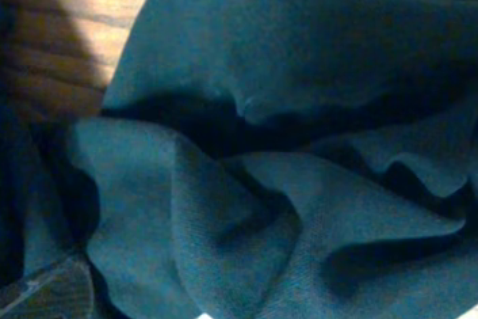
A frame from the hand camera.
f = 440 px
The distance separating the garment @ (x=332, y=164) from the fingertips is 2.0 inches.
